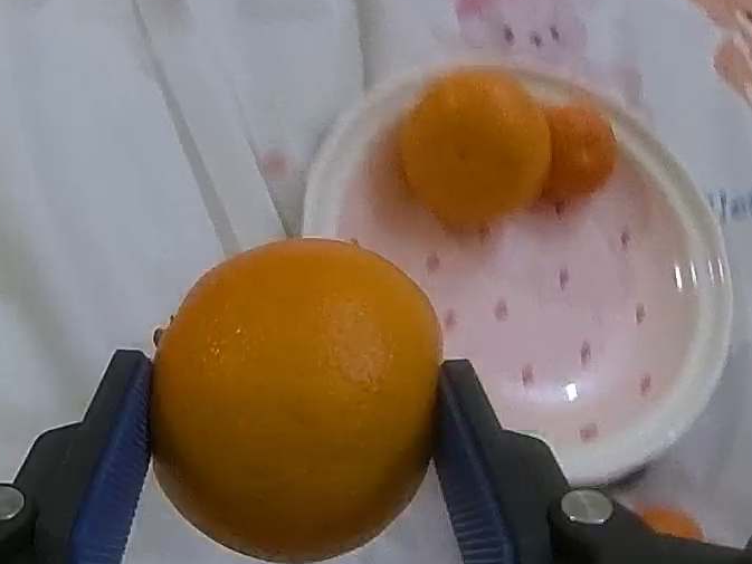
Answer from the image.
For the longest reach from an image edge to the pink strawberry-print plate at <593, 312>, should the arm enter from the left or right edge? left
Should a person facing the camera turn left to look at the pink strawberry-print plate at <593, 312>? yes
